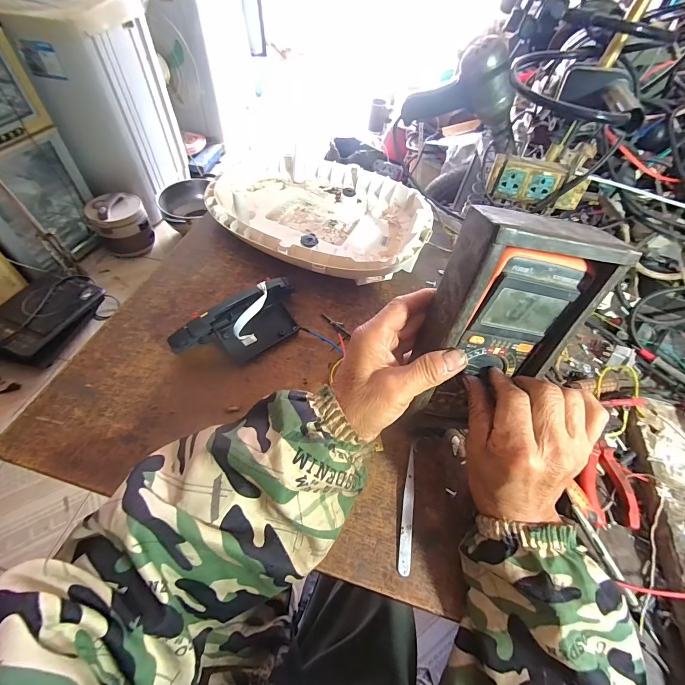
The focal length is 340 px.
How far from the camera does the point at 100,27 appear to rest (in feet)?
3.904

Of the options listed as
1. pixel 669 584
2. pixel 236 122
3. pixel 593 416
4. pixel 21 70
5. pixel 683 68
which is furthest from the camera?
pixel 236 122

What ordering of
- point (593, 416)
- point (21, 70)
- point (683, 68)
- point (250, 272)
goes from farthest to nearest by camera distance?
point (21, 70)
point (683, 68)
point (250, 272)
point (593, 416)

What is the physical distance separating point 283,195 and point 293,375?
1.157ft

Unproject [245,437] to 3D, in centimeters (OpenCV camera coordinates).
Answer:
(-7.7, 7.5, 27.1)

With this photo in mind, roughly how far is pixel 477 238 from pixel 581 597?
0.263 metres

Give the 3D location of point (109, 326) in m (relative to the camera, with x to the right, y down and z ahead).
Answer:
(-0.288, -0.020, 0.423)

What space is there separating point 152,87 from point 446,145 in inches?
54.83

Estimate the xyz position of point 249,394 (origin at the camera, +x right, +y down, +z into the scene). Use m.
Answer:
(-0.108, 0.060, 0.397)

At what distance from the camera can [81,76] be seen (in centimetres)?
120.7

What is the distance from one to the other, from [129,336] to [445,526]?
421 mm

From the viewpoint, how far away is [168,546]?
0.246m

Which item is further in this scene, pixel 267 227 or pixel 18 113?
pixel 18 113

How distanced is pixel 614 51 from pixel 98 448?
74.4cm

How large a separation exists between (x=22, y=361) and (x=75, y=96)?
954 millimetres

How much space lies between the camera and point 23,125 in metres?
1.122

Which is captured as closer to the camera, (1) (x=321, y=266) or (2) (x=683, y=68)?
(1) (x=321, y=266)

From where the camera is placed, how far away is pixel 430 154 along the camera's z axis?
184.2 cm

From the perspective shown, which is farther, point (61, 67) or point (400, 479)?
point (61, 67)

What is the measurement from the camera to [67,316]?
1237 millimetres

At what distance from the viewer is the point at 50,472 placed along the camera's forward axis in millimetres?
328

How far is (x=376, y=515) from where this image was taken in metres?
0.341

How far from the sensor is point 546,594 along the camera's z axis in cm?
23.9
